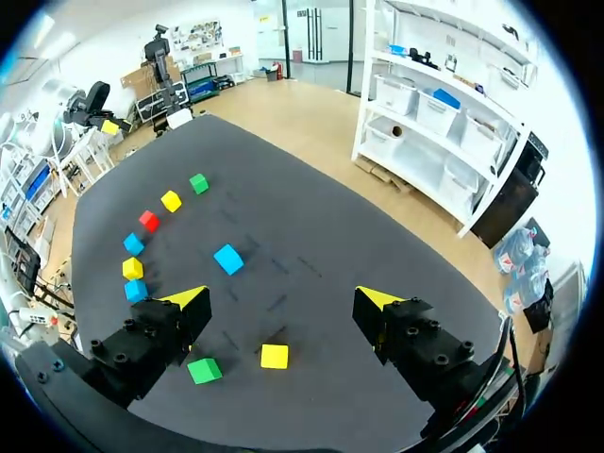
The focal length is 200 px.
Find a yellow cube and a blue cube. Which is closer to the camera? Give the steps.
Yellow cube: at (275, 355), depth ~ 19.5 cm
Blue cube: at (227, 258), depth ~ 28.1 cm
Depths: 19.5 < 28.1
Closer: yellow cube
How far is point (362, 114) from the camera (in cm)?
126.0
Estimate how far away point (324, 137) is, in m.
1.833
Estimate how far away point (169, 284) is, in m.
0.283
